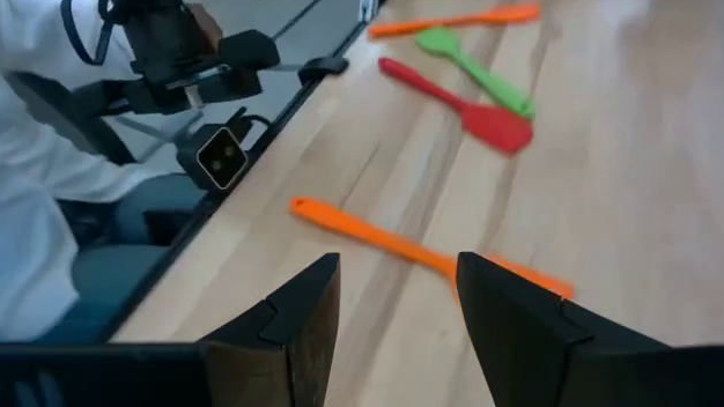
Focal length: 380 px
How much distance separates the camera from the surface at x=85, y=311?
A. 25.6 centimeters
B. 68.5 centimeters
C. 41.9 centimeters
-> C.
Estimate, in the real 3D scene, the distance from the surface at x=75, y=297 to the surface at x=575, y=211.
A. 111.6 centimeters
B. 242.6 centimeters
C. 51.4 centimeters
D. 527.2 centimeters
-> C.
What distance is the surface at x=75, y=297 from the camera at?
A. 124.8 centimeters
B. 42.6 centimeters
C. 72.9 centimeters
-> B.
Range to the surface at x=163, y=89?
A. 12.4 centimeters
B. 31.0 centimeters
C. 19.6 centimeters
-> B.
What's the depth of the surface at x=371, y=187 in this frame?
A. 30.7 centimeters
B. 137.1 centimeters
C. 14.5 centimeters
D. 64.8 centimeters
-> A.
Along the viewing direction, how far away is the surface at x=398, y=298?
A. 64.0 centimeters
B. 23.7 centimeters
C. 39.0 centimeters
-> B.
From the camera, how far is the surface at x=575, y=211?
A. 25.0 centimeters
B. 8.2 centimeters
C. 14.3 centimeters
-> A.
